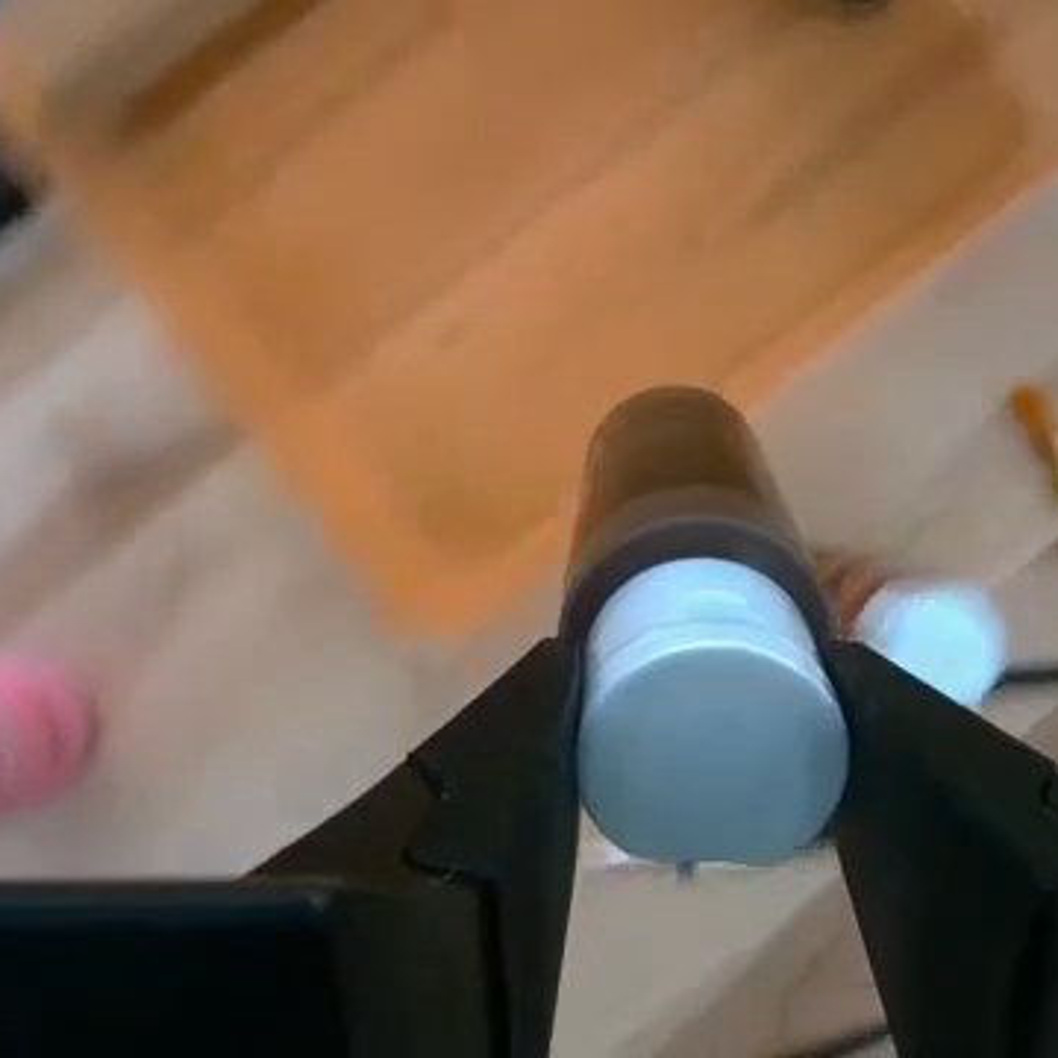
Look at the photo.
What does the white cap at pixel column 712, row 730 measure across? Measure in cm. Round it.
2 cm
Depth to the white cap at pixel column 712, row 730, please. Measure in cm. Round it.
9 cm
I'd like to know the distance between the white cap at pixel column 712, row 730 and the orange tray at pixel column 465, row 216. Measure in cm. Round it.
24 cm
